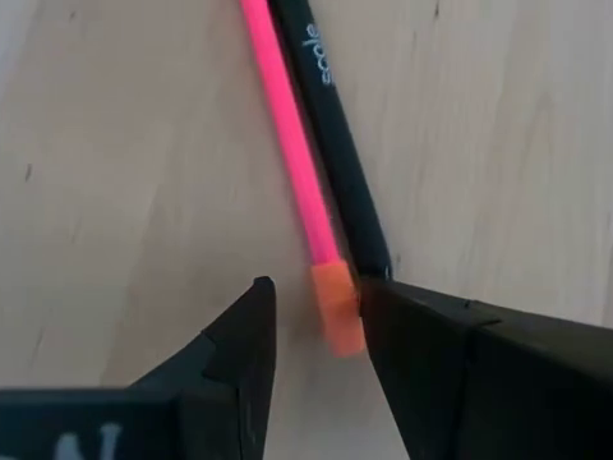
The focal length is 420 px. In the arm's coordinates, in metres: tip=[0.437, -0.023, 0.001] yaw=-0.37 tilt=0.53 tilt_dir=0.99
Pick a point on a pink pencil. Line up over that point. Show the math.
Pink pencil: pixel (336, 295)
Going straight down, the gripper lands at: (322, 300)
Error right in the picture ≈ 0.004 m
Error up in the picture ≈ 0.001 m
Picture right, in the arm's axes = (cos(yaw), sin(yaw)) = (cos(-0.37), sin(-0.37)) = (0.932, -0.362)
Picture up, in the arm's axes = (-sin(yaw), cos(yaw)) = (0.362, 0.932)
Move = error right · picture right + error up · picture up = 0.004 · (0.932, -0.362) + 0.001 · (0.362, 0.932) = (0.004, -0.001) m
Target = tip + move = (0.437, -0.023) + (0.004, -0.001) = (0.441, -0.024) m
Length of the move = √(0.004² + (-0.001)²) = 0.004 m
Lined up to begin with (within 0.02 m)? 0.004 < 0.02, so yes
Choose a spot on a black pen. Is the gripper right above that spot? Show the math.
Black pen: pixel (303, 27)
Going straight down, the gripper lands at: (322, 300)
Error right in the picture ≈ -0.006 m
Error up in the picture ≈ 0.079 m
Picture right, in the arm's axes = (cos(yaw), sin(yaw)) = (cos(-0.37), sin(-0.37)) = (0.932, -0.362)
Picture up, in the arm's axes = (-sin(yaw), cos(yaw)) = (0.362, 0.932)
Move = error right · picture right + error up · picture up = -0.006 · (0.932, -0.362) + 0.079 · (0.362, 0.932) = (0.023, 0.076) m
Target = tip + move = (0.437, -0.023) + (0.023, 0.076) = (0.460, 0.053) m
Length of the move = √(0.023² + 0.076²) = 0.079 m
Lined up (within 0.02 m)? 0.079 ≥ 0.02, so no
